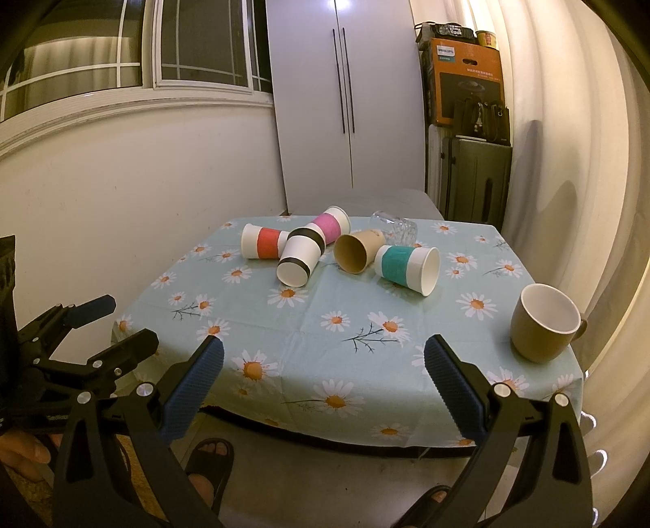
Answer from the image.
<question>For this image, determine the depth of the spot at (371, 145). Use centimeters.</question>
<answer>145.9</answer>
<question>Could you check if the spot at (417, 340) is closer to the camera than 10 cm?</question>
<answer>No.</answer>
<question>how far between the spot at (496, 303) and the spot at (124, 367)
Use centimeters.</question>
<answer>44.5</answer>
